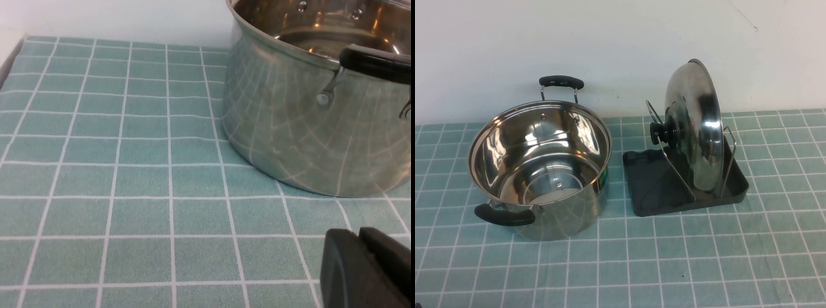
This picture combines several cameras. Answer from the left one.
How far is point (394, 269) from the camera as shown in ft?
0.29

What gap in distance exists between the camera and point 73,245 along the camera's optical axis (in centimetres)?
29.4

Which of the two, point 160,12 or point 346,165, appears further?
point 160,12

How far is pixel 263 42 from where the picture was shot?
29.4cm

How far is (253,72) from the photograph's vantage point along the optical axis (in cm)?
31.9

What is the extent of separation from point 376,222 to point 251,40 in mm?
188

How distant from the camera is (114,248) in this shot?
29.4cm

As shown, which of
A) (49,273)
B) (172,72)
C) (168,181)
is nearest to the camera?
(49,273)

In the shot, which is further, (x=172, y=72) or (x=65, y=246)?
(x=172, y=72)

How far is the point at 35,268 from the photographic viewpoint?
0.28 metres

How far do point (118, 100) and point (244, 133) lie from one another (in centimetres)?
16.9

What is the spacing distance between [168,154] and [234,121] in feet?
0.24

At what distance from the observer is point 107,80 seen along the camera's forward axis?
19.19 inches

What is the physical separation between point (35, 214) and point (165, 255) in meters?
0.11

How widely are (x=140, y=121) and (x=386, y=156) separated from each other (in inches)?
9.73

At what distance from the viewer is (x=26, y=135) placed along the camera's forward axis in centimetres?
39.2

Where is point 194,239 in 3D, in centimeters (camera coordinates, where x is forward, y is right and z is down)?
(30.6, -0.7, 6.4)

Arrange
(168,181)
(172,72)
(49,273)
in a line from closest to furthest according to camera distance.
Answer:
(49,273), (168,181), (172,72)

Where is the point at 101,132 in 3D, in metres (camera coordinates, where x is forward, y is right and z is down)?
(0.404, -0.105, -0.028)

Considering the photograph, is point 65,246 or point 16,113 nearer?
point 65,246

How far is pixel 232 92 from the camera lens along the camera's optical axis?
0.36m

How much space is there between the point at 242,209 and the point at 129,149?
12.9 cm

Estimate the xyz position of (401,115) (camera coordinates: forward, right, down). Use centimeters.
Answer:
(27.8, 14.0, -3.1)
